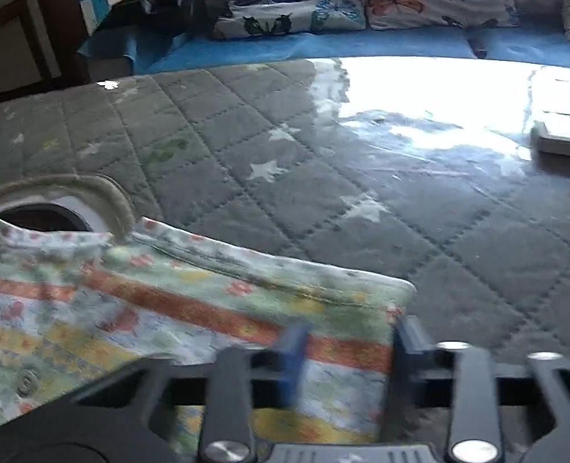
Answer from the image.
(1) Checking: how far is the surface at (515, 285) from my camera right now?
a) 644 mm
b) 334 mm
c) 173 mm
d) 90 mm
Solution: c)
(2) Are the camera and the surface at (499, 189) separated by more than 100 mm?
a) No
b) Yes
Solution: b)
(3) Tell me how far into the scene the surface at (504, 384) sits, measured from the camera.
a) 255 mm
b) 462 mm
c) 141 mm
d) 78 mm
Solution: d)
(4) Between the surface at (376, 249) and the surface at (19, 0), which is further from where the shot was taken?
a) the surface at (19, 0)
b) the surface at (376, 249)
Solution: a)
